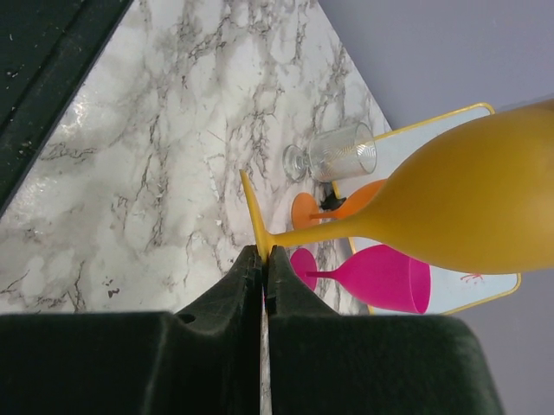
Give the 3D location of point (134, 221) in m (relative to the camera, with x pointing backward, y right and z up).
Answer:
(-0.298, -0.128, -0.010)

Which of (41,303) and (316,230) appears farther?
(41,303)

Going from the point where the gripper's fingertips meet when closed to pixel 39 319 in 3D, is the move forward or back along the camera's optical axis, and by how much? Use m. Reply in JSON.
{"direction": "back", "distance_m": 0.115}

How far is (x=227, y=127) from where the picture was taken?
0.402 m

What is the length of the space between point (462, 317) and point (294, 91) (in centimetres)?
54.9

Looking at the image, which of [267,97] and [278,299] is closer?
[278,299]

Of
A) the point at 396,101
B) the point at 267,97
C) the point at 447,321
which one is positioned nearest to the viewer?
the point at 447,321

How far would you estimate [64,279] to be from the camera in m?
0.249

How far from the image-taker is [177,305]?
1.061ft

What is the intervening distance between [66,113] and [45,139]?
0.090 ft

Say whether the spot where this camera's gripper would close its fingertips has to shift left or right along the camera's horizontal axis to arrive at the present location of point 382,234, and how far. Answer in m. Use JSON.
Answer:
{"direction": "right", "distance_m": 0.057}

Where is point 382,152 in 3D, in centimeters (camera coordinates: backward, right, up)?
(-54.1, 16.4, 9.2)

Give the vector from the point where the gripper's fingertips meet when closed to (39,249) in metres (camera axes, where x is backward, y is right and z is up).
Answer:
(-0.089, -0.165, -0.009)

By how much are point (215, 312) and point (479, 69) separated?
870 mm

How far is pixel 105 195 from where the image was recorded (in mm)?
279

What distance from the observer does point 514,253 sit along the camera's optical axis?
0.143 m

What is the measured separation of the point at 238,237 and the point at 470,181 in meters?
0.290

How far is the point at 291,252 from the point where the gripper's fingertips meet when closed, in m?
0.333

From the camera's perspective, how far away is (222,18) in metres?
0.412

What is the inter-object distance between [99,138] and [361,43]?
637 mm

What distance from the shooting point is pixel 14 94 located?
23.6 centimetres

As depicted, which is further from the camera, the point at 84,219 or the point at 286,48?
the point at 286,48

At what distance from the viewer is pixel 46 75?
0.836 feet

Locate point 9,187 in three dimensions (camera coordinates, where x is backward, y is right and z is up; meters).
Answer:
(-0.228, -0.184, 0.016)

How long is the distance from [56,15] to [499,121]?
317 millimetres

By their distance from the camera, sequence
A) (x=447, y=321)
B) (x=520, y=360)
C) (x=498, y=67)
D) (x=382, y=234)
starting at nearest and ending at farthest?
1. (x=447, y=321)
2. (x=382, y=234)
3. (x=520, y=360)
4. (x=498, y=67)

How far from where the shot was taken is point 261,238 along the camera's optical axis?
0.146 metres
